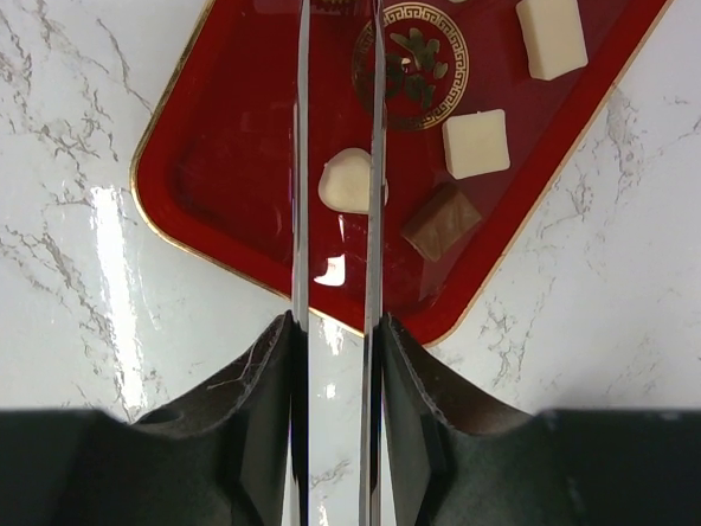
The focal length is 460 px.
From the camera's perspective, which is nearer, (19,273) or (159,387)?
(19,273)

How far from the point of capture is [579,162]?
0.784 ft

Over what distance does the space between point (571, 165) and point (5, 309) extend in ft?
0.95

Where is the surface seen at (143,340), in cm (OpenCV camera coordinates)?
(-10.5, 3.9, 23.2)

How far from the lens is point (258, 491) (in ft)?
0.24

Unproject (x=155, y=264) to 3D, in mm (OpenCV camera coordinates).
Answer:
(-95, 1, 222)

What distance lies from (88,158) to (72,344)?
9.3 cm

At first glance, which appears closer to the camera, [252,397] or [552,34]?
[252,397]

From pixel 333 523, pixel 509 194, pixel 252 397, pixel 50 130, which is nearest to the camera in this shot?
pixel 252 397

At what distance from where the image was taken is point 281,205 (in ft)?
0.73

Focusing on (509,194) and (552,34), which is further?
(509,194)

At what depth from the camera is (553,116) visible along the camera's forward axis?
0.23 metres

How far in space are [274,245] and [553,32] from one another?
0.515 feet

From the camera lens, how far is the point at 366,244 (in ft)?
0.77

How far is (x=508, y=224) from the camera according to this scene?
22.5 centimetres

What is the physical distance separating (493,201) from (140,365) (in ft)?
0.65

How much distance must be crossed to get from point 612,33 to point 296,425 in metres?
0.23

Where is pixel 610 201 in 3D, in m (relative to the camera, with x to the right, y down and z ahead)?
(0.139, -0.033, 0.248)

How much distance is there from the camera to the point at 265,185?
21.8cm

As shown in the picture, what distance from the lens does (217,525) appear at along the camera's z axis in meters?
0.06

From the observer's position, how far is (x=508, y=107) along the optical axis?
0.22m

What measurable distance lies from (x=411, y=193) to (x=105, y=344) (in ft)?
0.56

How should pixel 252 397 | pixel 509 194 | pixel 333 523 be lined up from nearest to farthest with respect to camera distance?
pixel 252 397 → pixel 509 194 → pixel 333 523
